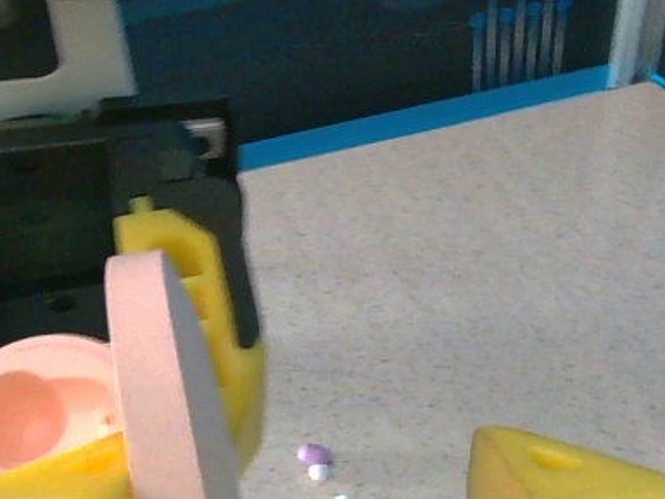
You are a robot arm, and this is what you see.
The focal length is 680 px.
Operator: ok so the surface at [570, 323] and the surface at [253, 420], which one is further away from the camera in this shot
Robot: surface at [570, 323]
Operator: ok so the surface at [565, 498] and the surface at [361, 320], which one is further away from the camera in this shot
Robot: surface at [361, 320]
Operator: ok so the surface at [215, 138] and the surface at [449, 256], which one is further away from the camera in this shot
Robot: surface at [449, 256]
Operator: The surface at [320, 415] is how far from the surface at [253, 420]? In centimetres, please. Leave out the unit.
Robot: 38.6
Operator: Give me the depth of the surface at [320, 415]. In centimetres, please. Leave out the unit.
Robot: 50.9
